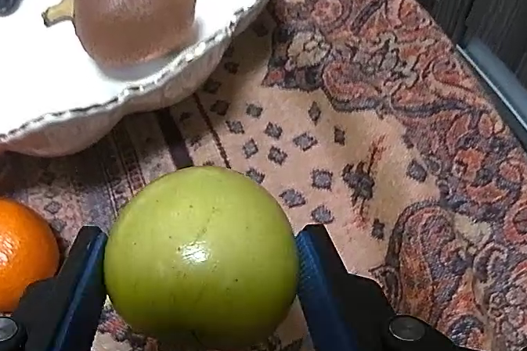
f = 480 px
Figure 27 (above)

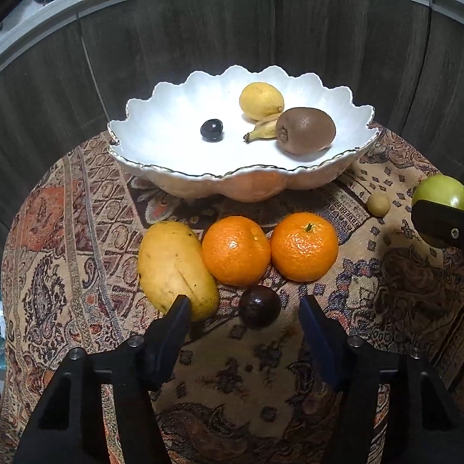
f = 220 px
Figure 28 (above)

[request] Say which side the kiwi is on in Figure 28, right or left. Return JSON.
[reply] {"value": "right"}
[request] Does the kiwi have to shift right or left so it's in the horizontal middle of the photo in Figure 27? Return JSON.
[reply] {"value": "right"}
